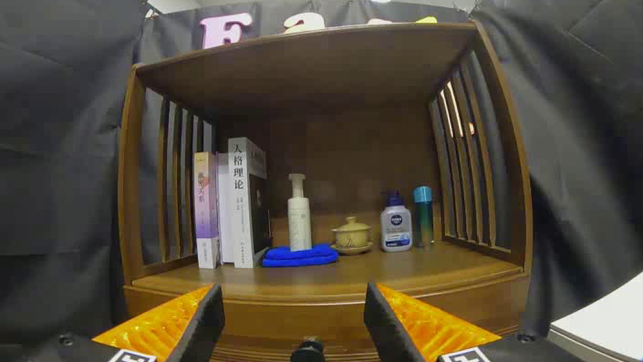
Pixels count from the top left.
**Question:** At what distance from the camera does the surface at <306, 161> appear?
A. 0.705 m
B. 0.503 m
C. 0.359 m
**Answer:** A

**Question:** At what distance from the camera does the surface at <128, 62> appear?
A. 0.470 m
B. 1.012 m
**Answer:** B

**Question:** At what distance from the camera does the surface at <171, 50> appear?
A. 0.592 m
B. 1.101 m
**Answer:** B

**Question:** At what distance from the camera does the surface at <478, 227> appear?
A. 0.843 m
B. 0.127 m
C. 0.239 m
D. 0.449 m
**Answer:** D

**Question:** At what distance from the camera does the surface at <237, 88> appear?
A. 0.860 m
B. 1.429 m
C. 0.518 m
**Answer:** C

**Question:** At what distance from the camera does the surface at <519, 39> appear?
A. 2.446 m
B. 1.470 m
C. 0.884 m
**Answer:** C

